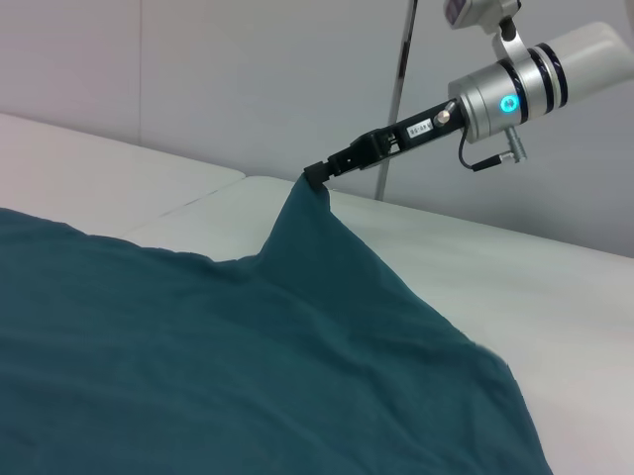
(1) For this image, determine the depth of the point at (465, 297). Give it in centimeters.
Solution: 56.5 cm
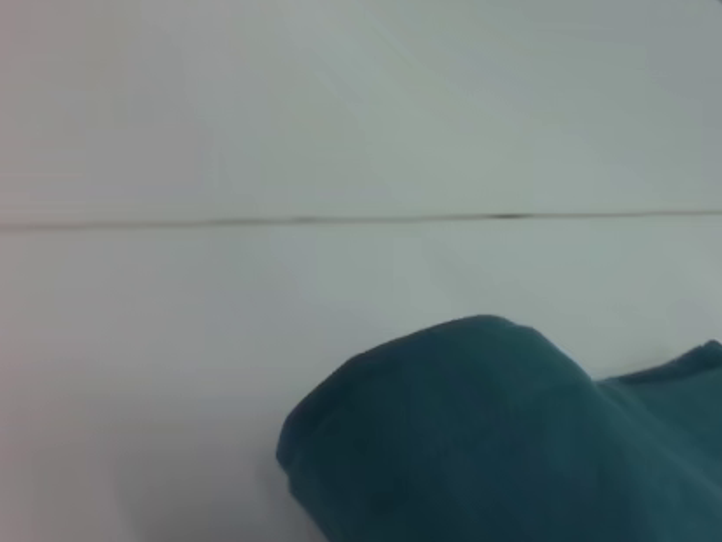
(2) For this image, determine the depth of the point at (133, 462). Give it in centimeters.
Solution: 27.8 cm
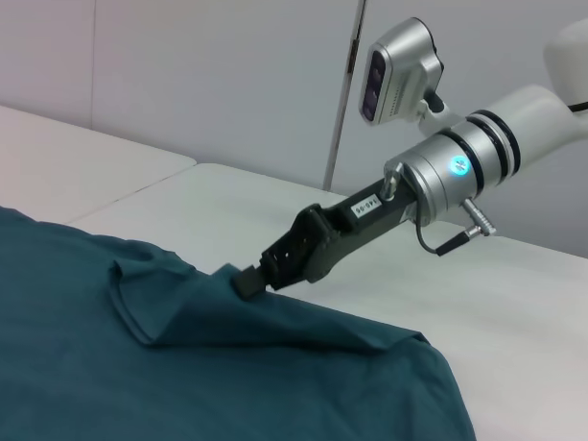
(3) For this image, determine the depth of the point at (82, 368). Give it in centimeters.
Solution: 37.9 cm
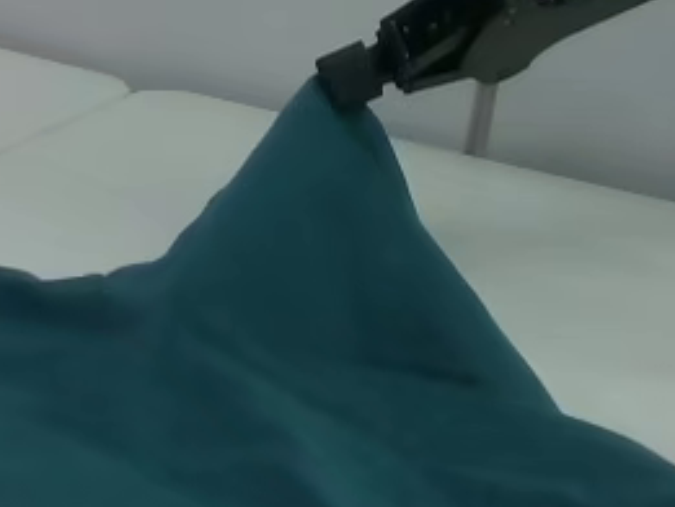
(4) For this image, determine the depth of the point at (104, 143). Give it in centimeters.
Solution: 76.7 cm
